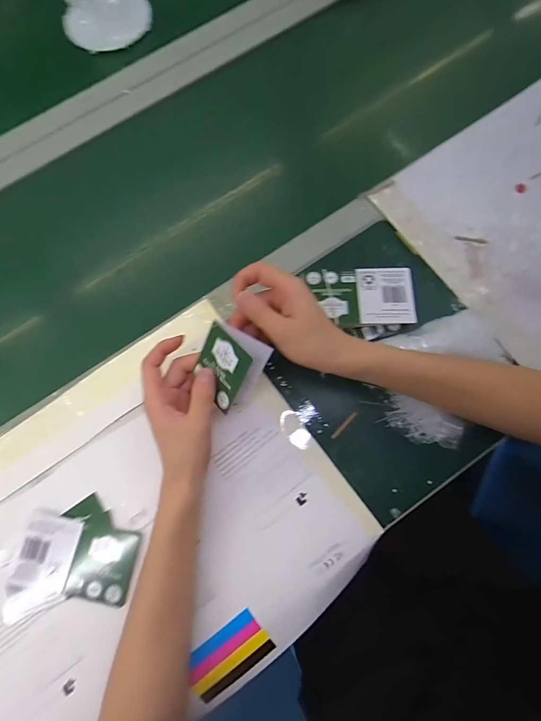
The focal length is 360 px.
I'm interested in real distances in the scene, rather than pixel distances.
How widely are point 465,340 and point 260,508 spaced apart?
29.2 centimetres

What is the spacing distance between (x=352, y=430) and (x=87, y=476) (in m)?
0.303

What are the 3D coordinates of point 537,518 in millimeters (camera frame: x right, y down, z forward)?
(520, 308, 693)

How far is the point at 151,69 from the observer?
0.526m

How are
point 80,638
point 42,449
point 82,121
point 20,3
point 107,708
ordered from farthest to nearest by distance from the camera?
1. point 20,3
2. point 82,121
3. point 42,449
4. point 80,638
5. point 107,708

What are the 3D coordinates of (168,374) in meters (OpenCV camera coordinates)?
(-0.105, 0.014, 0.364)

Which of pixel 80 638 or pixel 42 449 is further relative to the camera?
pixel 42 449

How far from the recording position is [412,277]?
429 mm

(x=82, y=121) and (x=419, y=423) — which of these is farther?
(x=82, y=121)

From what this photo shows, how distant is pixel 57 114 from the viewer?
51.5 centimetres

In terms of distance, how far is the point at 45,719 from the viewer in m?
0.346

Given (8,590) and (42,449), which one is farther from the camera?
(42,449)

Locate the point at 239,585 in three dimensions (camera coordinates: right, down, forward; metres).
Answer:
(-0.032, 0.229, 0.363)

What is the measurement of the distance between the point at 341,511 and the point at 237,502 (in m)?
0.112

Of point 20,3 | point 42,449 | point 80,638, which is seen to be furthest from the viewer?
point 20,3

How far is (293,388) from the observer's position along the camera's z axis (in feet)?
1.366

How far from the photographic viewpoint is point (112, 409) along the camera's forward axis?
504 millimetres

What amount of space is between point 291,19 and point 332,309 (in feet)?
1.551

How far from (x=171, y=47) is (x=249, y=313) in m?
0.471

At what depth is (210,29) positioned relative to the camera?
536mm

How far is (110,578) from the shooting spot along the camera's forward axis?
0.369 metres

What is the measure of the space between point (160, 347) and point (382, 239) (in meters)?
0.308

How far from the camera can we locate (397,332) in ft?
1.382
